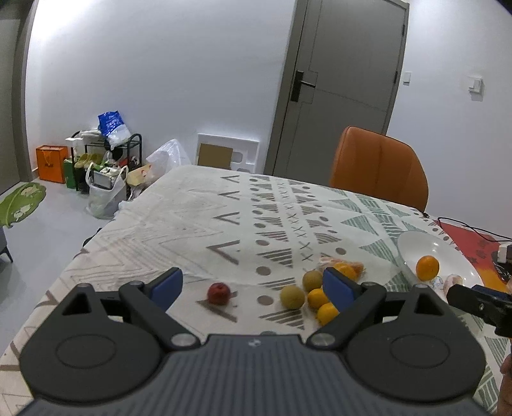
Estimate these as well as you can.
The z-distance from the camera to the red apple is 23 centimeters.
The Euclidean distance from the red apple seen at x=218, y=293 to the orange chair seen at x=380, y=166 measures 84 centimeters.
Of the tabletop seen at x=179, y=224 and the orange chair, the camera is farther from the orange chair.
